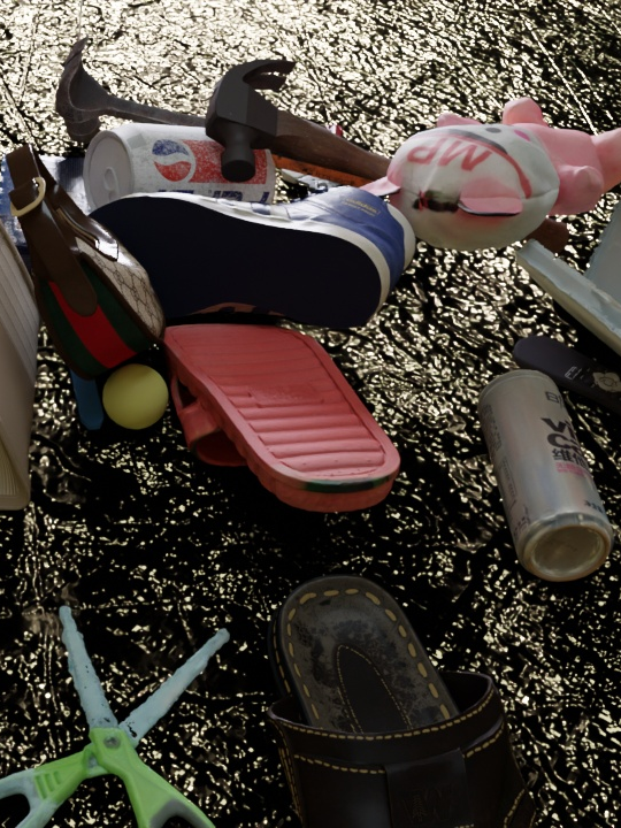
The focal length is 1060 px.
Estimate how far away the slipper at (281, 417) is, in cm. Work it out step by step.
Opposite edges: (164, 345), (400, 467)
Real size across the line of sight ≈ 15.9 cm
Size in the image = √((400 - 164)² + (467 - 345)²) = 266 px
Distance = focal length · real size / size in the image = 1060 · 15.9 / 266 = 63.4 cm
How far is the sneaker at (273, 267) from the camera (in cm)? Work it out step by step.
Opposite edges: (126, 250), (416, 240)
Real size across the line of sight ≈ 20.5 cm
Size in the image = √((416 - 126)² + (250 - 240)²) = 290 px
Distance = focal length · real size / size in the image = 1060 · 20.5 / 290 = 74.9 cm
